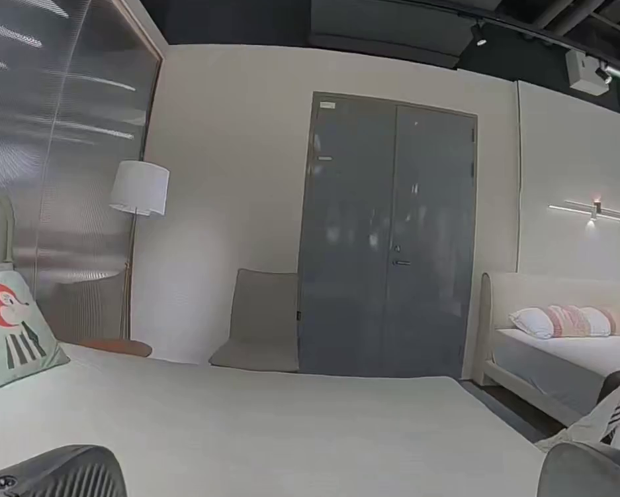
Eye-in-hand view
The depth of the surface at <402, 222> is 2988 mm.
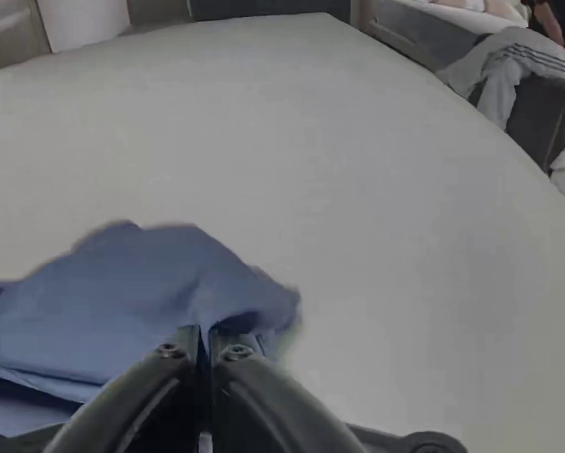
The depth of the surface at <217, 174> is 354 mm.
